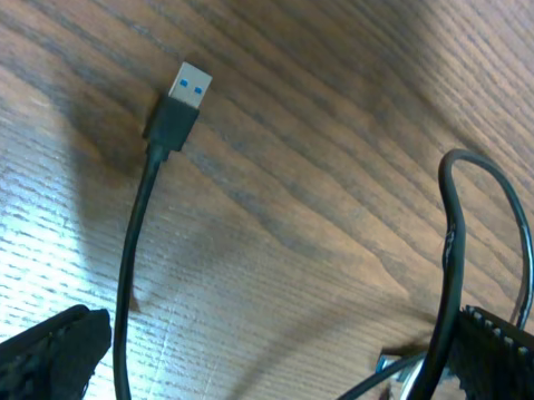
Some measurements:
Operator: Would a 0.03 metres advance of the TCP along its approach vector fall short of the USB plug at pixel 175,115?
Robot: Yes
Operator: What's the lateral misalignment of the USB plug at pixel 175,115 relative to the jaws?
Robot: 0.036 metres left
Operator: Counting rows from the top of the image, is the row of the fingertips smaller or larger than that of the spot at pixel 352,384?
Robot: Smaller
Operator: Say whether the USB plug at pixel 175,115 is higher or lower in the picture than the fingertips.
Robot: Higher
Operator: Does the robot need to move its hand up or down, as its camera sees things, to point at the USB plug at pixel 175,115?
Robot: Up
